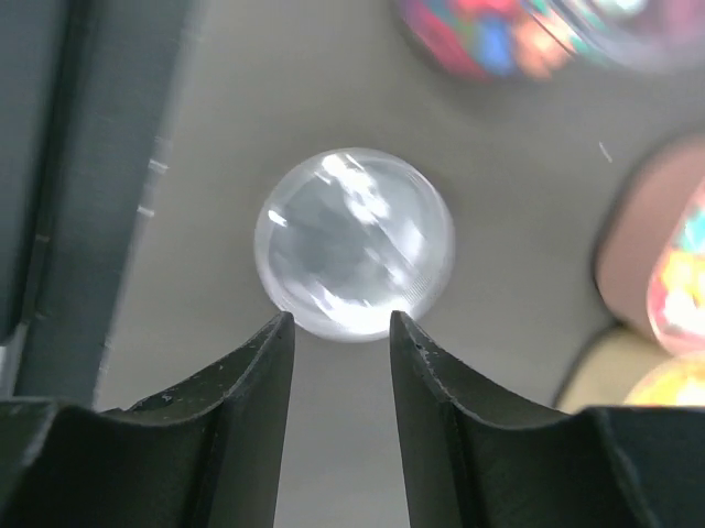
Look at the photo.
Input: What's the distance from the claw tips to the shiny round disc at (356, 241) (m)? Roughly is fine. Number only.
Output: 0.06
